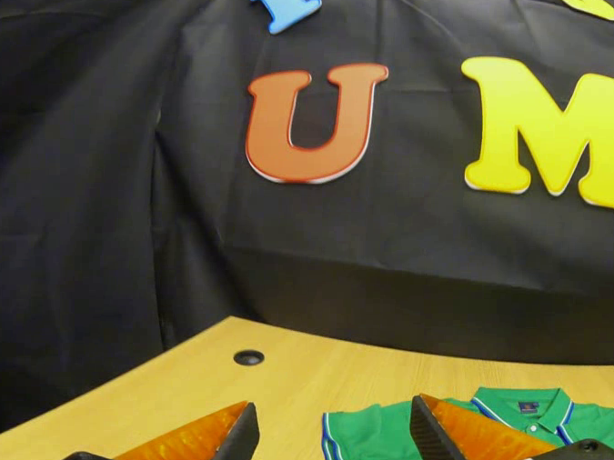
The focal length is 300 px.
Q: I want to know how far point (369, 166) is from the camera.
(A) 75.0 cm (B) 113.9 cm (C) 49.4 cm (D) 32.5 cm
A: (C) 49.4 cm
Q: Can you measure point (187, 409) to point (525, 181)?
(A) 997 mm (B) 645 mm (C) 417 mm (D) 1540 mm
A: (B) 645 mm
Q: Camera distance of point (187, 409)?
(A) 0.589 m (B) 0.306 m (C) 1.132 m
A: (B) 0.306 m
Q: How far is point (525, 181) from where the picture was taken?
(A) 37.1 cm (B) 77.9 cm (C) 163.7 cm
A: (A) 37.1 cm
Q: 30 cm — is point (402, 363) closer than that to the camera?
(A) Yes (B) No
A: (B) No
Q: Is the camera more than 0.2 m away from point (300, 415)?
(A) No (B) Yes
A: (B) Yes
